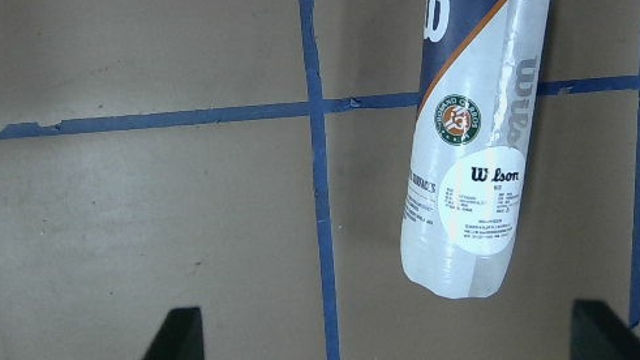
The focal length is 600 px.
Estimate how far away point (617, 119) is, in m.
0.440
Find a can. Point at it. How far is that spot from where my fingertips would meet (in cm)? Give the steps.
Where the fingertips would meet: pixel (383, 321), depth ≈ 16.0 cm
Can: pixel (486, 8), depth ≈ 34.9 cm
Ahead = object depth - fingertip depth = 34.9 - 16.0 = 18.9 cm
Right of the fingertips ≈ 7.3 cm
Down from the fingertips ≈ -11.0 cm
Total distance = √(ahead² + right² + down²) = √(18.9² + 7.3² + (-11.0)²) = 23.1 cm
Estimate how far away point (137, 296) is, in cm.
44.3
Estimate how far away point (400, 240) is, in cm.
40.6
